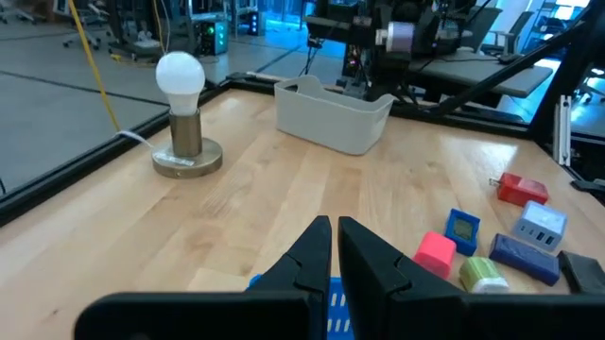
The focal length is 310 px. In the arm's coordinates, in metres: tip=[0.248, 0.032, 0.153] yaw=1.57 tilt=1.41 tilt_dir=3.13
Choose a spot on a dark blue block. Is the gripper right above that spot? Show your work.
Dark blue block: pixel (511, 253)
Going straight down, the gripper lands: below the picture
Gap right in the picture ≈ 0.230 m
Gap up in the picture ≈ 0.160 m
Picture right, in the arm's axes = (cos(yaw), sin(yaw)) = (cos(1.57), sin(1.57)) = (0.001, 1.000)
Picture up, in the arm's axes = (-sin(yaw), cos(yaw)) = (-1.000, 0.001)
Move = gap right × picture right + gap up × picture up = 0.230 × (0.001, 1.000) + 0.160 × (-1.000, 0.001) = (-0.160, 0.230) m
Target = tip + move = (0.248, 0.032) + (-0.160, 0.230) = (0.088, 0.262) m
Length of the move = √((-0.160)² + 0.230²) = 0.280 m
Lined up (within 0.02 m)? 0.280 ≥ 0.02, so no
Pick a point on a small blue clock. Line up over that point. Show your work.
Small blue clock: pixel (463, 222)
Going straight down, the gripper lands: below the picture
Gap right in the picture ≈ 0.202 m
Gap up in the picture ≈ 0.214 m
Picture right, in the arm's axes = (cos(yaw), sin(yaw)) = (cos(1.57), sin(1.57)) = (0.001, 1.000)
Picture up, in the arm's axes = (-sin(yaw), cos(yaw)) = (-1.000, 0.001)
Move = gap right × picture right + gap up × picture up = 0.202 × (0.001, 1.000) + 0.214 × (-1.000, 0.001) = (-0.214, 0.202) m
Target = tip + move = (0.248, 0.032) + (-0.214, 0.202) = (0.034, 0.234) m
Length of the move = √((-0.214)² + 0.202²) = 0.294 m
Lined up before moving (within 0.02 m)? 0.294 ≥ 0.02, so no
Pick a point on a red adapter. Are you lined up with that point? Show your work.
Red adapter: pixel (520, 189)
Going straight down, the gripper lands: below the picture
Gap right in the picture ≈ 0.317 m
Gap up in the picture ≈ 0.289 m
Picture right, in the arm's axes = (cos(yaw), sin(yaw)) = (cos(1.57), sin(1.57)) = (0.001, 1.000)
Picture up, in the arm's axes = (-sin(yaw), cos(yaw)) = (-1.000, 0.001)
Move = gap right × picture right + gap up × picture up = 0.317 × (0.001, 1.000) + 0.289 × (-1.000, 0.001) = (-0.289, 0.317) m
Target = tip + move = (0.248, 0.032) + (-0.289, 0.317) = (-0.041, 0.349) m
Length of the move = √((-0.289)² + 0.317²) = 0.429 m
Lined up (within 0.02 m)? 0.429 ≥ 0.02, so no
